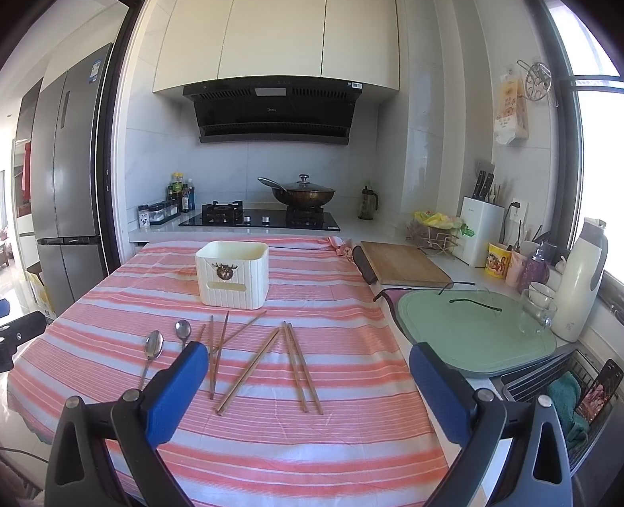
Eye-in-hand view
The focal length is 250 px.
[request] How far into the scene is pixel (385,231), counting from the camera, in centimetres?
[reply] about 115.9cm
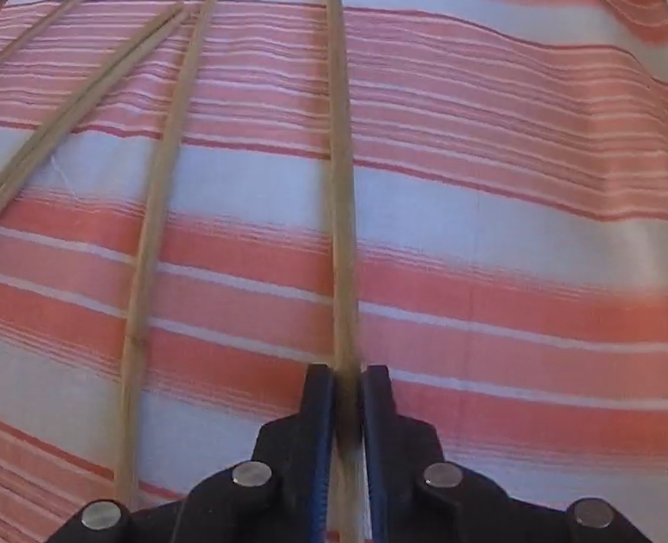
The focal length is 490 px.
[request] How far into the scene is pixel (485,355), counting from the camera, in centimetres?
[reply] about 13.0cm
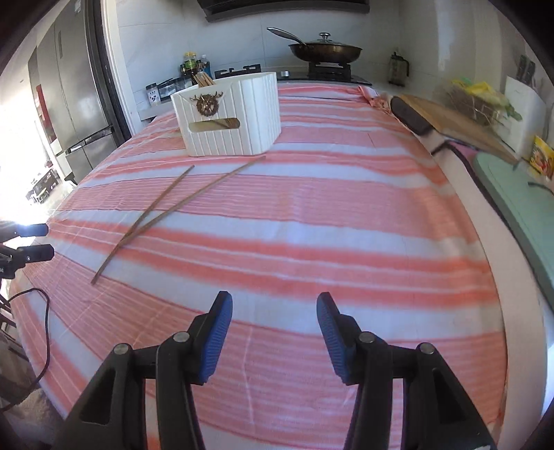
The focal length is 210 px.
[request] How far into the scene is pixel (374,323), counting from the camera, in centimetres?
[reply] about 13.6cm
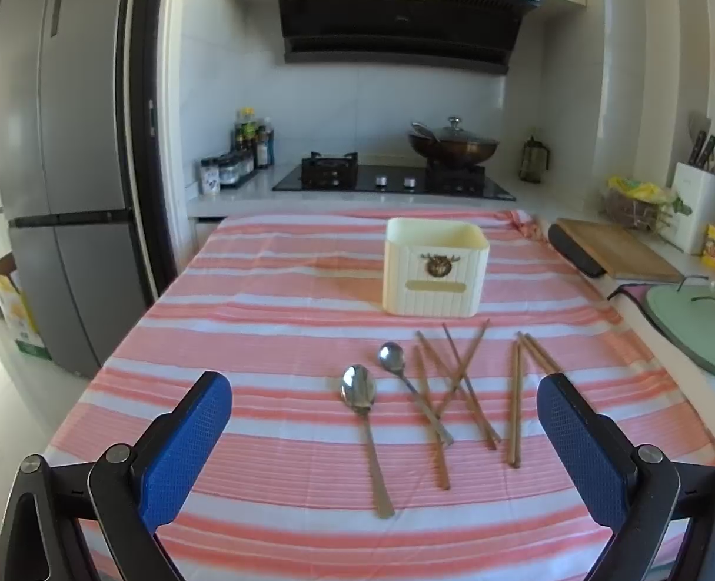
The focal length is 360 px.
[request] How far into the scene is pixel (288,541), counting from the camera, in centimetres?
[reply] about 26.2cm
